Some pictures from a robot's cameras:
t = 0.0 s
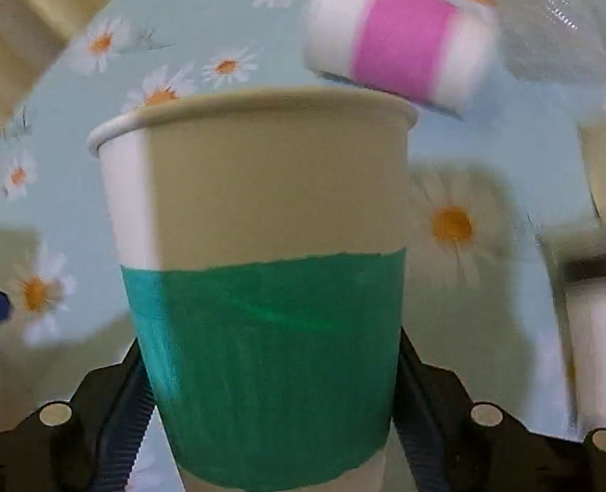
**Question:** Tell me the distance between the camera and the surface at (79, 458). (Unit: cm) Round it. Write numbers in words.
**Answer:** seven centimetres

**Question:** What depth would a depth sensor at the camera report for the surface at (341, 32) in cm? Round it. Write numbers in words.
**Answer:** twenty centimetres

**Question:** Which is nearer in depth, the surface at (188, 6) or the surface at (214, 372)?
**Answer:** the surface at (214, 372)

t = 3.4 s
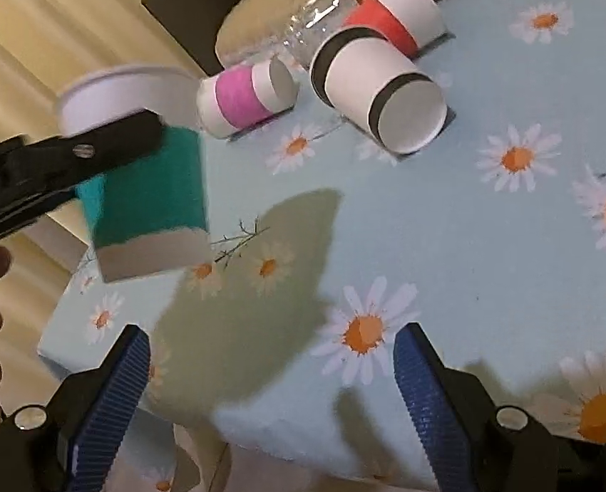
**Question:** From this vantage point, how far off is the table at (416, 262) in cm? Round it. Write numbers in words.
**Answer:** twenty-four centimetres

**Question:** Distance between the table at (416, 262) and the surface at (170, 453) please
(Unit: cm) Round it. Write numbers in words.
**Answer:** fifty-four centimetres

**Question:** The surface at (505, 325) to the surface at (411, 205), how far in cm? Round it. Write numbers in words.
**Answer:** ten centimetres

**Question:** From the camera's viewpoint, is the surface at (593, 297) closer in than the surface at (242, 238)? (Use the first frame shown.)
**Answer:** nope

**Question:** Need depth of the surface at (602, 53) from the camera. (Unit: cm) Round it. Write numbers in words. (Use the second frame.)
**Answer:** twenty-two centimetres

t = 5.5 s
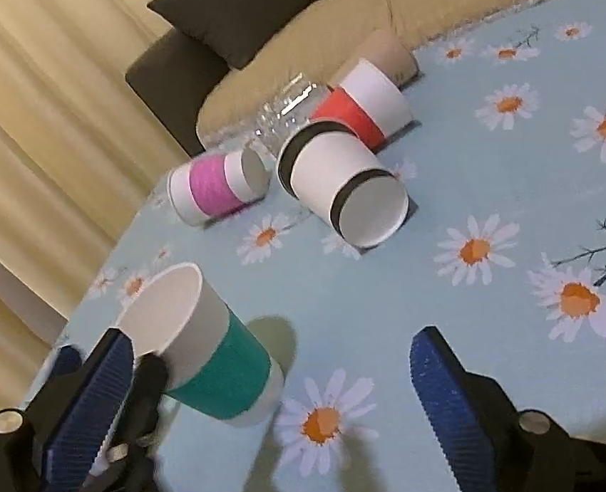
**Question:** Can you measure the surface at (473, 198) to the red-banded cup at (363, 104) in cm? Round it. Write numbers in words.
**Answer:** thirteen centimetres

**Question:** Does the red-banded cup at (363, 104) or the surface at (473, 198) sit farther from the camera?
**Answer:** the red-banded cup at (363, 104)

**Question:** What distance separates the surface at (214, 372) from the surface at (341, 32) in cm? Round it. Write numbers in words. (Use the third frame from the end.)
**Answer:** eighteen centimetres

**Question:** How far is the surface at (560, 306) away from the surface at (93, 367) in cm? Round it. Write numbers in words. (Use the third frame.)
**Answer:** twenty centimetres

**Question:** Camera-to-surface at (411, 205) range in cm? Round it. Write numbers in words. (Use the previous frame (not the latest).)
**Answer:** twenty-six centimetres

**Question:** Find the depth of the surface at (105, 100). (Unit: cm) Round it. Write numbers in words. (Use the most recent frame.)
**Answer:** one hundred fifteen centimetres

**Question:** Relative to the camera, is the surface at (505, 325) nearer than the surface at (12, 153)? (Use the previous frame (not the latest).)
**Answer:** nope

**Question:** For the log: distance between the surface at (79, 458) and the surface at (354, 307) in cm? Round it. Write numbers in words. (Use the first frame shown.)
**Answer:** six centimetres

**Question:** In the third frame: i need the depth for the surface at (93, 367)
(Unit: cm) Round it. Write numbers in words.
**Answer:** nine centimetres

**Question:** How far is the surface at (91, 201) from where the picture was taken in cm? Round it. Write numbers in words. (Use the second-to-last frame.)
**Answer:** eighteen centimetres

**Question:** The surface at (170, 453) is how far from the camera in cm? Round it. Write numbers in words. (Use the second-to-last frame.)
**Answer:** fifty-nine centimetres

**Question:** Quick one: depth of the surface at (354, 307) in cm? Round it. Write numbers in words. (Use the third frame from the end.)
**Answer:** eight centimetres

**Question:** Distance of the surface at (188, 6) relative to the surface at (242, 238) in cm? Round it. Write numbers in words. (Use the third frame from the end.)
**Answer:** thirty-one centimetres

